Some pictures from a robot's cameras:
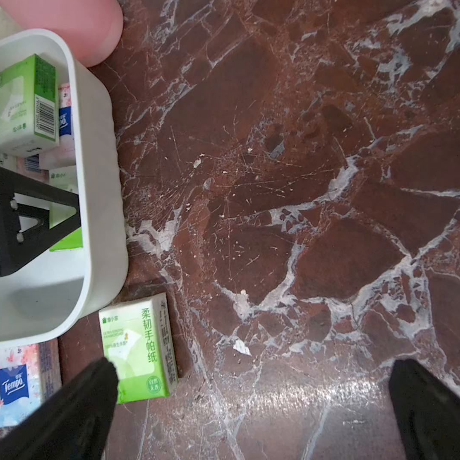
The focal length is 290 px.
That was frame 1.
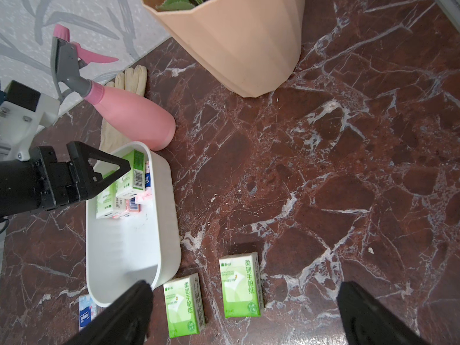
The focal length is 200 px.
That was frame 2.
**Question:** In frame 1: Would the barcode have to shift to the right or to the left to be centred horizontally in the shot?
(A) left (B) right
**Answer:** B

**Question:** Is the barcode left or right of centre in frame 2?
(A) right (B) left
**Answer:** B

